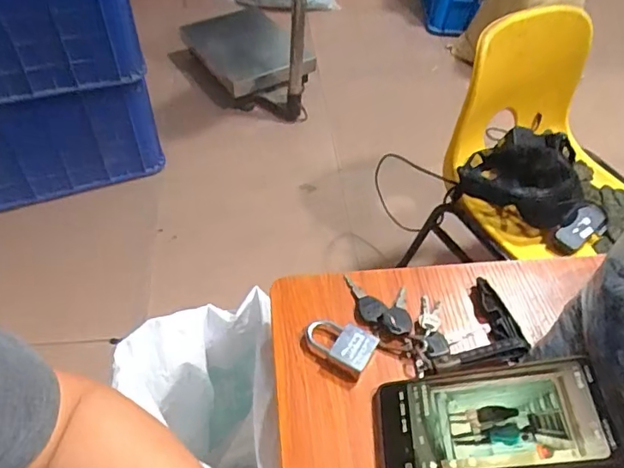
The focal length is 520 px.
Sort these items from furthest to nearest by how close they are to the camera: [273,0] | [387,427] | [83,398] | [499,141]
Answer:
[273,0]
[499,141]
[387,427]
[83,398]

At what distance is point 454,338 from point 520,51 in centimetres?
70.0

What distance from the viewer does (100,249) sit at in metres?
1.36

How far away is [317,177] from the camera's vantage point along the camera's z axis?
1.44 m

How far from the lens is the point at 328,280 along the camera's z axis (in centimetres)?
51.0

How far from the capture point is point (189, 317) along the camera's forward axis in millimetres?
534

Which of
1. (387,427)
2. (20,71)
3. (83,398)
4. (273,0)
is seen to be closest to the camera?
(83,398)

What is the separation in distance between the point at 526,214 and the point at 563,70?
1.032ft

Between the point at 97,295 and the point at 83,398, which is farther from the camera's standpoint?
the point at 97,295

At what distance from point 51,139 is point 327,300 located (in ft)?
3.52

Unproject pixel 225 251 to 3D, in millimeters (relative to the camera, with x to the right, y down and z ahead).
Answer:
(-223, 45, 1330)

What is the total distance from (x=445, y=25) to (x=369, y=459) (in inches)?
83.87

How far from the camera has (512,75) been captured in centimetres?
99.2

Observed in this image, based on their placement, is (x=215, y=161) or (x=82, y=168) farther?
(x=215, y=161)

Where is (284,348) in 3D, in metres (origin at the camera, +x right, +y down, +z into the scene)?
(-0.025, 0.103, 0.465)

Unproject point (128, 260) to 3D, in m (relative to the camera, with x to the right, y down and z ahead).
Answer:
(-0.482, 0.069, 1.358)

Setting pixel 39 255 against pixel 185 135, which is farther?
pixel 185 135

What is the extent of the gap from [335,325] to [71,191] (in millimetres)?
1151

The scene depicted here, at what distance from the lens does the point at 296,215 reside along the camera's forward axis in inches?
54.35

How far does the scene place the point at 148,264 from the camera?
4.438ft

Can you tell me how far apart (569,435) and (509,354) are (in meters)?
0.09

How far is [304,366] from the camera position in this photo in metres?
0.45

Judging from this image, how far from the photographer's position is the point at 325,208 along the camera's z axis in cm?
137.3
